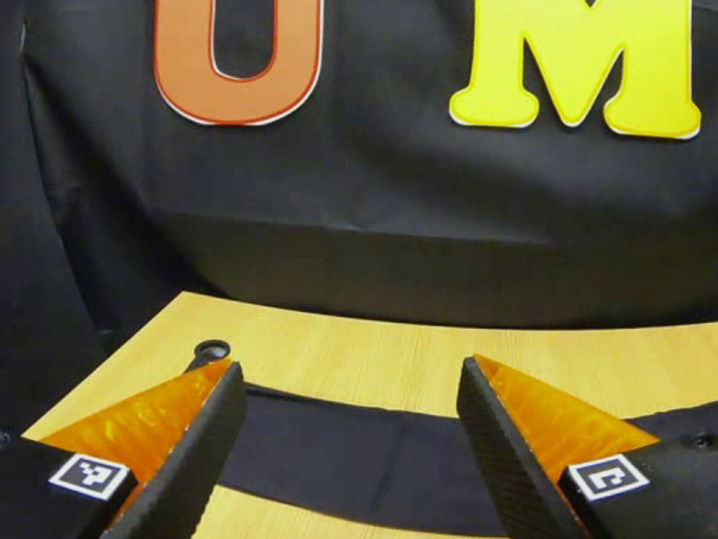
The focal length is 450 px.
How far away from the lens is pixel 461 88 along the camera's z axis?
472 mm

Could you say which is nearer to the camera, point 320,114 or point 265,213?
point 320,114

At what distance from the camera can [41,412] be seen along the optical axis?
0.733 m

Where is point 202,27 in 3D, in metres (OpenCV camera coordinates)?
(-0.228, -0.378, 0.514)

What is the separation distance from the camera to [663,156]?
17.82 inches

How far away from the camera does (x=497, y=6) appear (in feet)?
1.332

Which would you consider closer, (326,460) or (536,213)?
(326,460)

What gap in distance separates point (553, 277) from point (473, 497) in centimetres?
35.6

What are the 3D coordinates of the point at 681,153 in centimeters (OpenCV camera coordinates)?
(41.5, -14.5, 44.5)

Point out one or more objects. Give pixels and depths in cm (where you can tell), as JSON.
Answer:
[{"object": "table", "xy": [368, 361], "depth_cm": 59.3}, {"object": "jeans", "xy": [354, 465], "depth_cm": 41.7}, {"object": "small dark fitting", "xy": [208, 354]}]

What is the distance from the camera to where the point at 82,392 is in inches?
19.00

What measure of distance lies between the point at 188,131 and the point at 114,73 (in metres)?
0.180

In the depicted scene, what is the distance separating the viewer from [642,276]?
1.833 feet

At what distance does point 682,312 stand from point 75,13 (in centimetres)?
114.0

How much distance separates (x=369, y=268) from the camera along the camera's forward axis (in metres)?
0.623

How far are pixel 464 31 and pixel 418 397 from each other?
49.9 cm

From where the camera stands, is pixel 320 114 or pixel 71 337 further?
pixel 71 337

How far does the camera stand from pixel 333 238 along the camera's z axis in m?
0.607
